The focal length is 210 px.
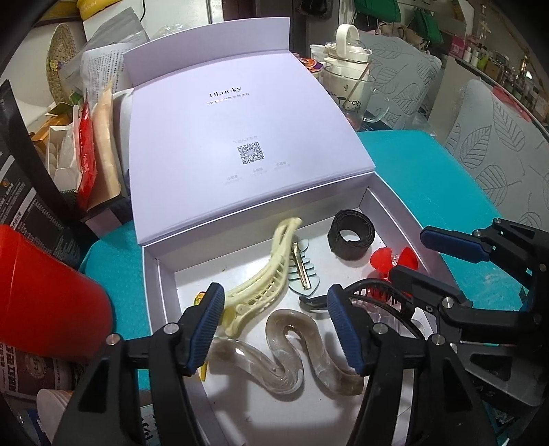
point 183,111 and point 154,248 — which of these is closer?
point 154,248

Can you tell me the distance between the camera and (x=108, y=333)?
0.470ft

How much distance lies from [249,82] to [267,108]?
48 mm

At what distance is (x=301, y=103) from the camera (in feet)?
0.61

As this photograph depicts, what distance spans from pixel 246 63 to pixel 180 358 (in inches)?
11.35

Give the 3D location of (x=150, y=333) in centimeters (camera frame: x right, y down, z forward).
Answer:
(-11.5, 9.5, 15.5)

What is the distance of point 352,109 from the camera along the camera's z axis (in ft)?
0.92

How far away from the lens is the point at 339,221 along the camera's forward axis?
0.19 m

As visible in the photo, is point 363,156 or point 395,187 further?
point 395,187

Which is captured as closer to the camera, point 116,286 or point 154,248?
point 154,248

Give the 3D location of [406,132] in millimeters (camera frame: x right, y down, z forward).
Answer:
(243, -181, 296)

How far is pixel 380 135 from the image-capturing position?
287 millimetres

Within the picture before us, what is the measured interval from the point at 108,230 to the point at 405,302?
0.32m

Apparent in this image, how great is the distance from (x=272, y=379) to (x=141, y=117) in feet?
0.87

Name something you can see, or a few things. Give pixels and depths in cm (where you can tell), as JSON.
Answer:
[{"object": "clear wavy hair clip", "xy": [285, 353]}, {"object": "red container", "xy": [44, 295]}, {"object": "black roll", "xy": [350, 240]}, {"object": "box lid", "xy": [233, 137], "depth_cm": 16.9}, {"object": "open white box", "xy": [156, 291], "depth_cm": 14.0}, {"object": "fishbone clip", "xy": [305, 271], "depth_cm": 18.3}]

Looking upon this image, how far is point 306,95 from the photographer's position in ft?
0.62

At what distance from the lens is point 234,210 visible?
0.16 metres

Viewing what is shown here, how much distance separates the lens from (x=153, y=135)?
6.44 inches
